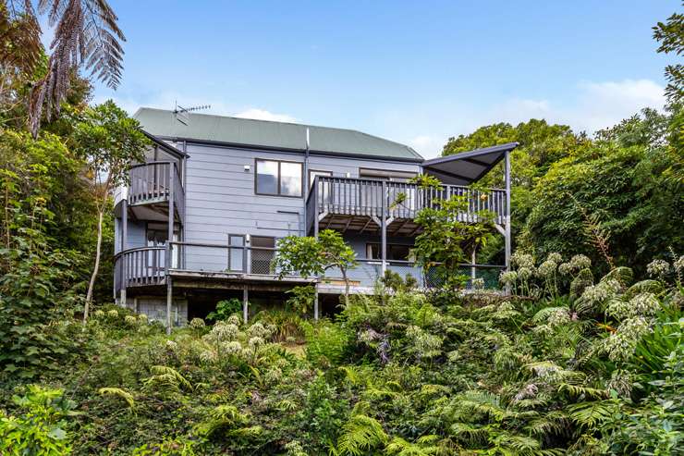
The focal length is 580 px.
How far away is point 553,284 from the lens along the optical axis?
10.8m

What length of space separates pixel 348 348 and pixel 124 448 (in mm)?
3644

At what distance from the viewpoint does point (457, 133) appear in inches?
1353

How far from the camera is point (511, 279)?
8586mm

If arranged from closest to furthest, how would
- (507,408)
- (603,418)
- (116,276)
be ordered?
(603,418), (507,408), (116,276)

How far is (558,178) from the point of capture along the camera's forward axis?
15.3 m

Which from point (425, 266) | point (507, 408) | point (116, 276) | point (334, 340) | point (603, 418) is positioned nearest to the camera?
point (603, 418)

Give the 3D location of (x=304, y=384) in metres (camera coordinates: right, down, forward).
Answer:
(-0.44, 1.82, 6.72)

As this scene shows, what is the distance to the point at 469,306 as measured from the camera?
31.3 feet

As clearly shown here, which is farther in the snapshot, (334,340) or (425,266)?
(425,266)

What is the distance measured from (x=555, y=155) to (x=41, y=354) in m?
20.9

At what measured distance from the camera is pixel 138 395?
637cm

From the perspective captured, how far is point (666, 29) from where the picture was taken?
9.16 m

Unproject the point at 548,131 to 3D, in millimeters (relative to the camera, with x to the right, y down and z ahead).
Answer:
(11510, -5356, 32062)

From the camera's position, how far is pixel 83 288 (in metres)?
8.26

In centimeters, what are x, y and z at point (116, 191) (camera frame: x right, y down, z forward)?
(-656, -108, 1677)

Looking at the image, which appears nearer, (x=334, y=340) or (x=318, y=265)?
(x=334, y=340)

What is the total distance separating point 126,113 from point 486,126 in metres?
24.2

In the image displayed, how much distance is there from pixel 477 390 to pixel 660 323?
190cm

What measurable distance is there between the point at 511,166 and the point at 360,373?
68.3 ft

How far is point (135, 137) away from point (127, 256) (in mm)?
3186

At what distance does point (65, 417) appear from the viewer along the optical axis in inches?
230

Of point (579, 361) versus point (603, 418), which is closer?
point (603, 418)
